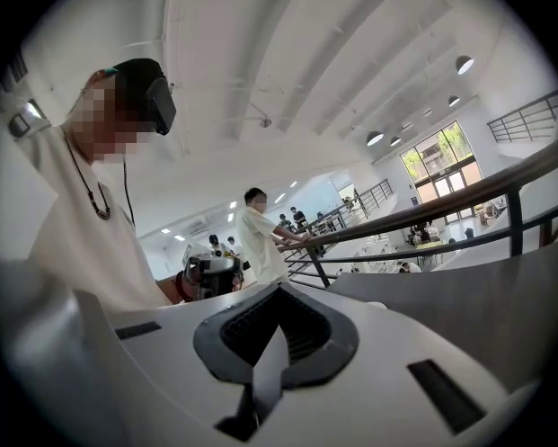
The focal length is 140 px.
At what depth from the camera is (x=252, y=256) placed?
3.120 feet

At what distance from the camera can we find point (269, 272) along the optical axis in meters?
0.887

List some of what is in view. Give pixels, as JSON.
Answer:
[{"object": "railing", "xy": [459, 203]}]

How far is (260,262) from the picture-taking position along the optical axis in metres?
0.925

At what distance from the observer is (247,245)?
0.962 metres
